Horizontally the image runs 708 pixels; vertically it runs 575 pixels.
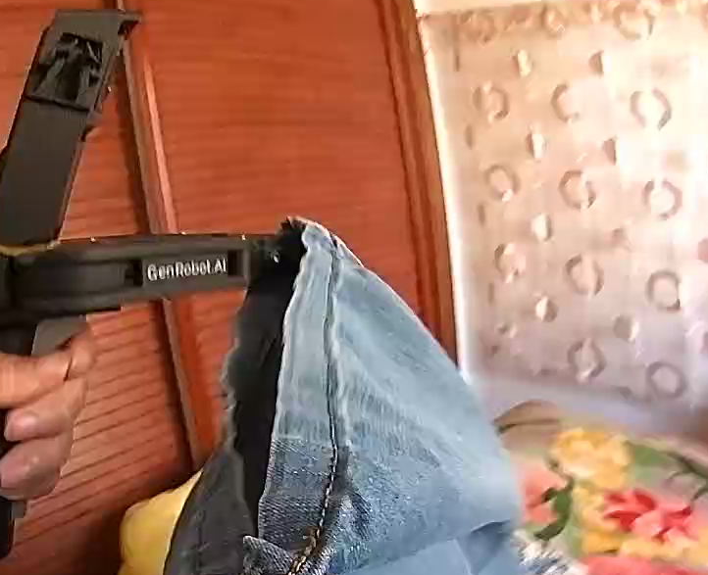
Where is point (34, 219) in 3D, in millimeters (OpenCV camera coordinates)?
(-129, -34, 235)

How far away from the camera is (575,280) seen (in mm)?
2287

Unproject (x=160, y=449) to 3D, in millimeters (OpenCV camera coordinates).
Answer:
(-326, 267, 990)

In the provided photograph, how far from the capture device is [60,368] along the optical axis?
0.243 meters

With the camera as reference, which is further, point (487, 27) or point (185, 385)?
point (487, 27)

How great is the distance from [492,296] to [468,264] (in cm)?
16.8

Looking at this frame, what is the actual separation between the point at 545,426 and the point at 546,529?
0.448 metres

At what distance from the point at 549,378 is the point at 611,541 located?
136.9 cm

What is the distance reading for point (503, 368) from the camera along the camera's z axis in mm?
2561

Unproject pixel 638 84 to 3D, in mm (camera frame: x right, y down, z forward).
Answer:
(1008, -773, 1981)

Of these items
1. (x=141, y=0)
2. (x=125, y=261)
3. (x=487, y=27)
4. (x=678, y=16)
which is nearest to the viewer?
(x=125, y=261)

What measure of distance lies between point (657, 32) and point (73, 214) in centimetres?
197.9

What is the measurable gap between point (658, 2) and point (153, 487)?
2.186m

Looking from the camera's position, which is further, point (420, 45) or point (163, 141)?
point (420, 45)

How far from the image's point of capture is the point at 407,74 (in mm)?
1511

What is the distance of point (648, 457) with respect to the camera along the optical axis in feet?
4.499

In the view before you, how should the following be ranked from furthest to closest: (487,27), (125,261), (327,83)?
(487,27)
(327,83)
(125,261)

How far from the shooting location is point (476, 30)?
2376 mm

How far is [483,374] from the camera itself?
2.623 metres

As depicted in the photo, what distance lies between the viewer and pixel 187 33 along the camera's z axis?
1.053m

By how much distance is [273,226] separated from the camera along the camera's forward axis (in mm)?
1193

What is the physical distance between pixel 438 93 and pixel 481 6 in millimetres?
436

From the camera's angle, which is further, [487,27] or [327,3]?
[487,27]
